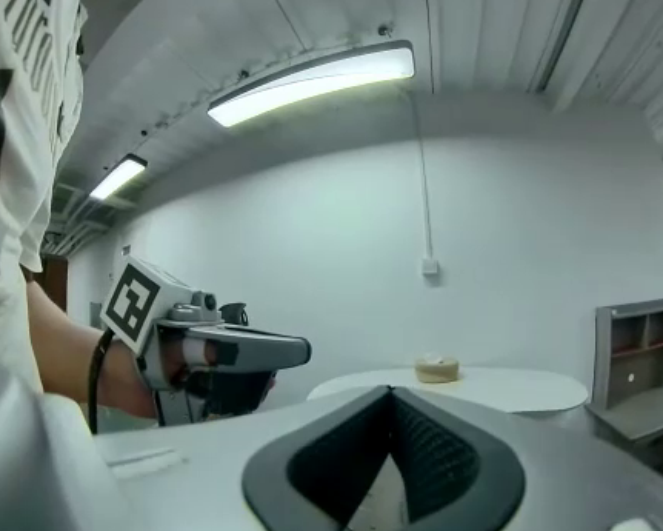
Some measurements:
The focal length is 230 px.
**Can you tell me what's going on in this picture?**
A person in light clothing holds a grey hand-held device with a black-and-white marker on it over a pale surface, in a white-walled room with long ceiling lights.

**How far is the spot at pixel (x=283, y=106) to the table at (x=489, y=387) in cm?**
225.5

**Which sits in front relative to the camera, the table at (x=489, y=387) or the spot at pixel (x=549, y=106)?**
table at (x=489, y=387)

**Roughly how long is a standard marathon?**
About 42.2 kilometres

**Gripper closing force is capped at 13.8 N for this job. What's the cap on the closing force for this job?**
13.8 N

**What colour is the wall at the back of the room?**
The back wall is white.

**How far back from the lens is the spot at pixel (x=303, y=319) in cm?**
153.2

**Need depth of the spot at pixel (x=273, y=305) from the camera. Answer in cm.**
164.6

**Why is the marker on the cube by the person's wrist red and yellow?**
It isn't red and yellow; the marker is black and white.

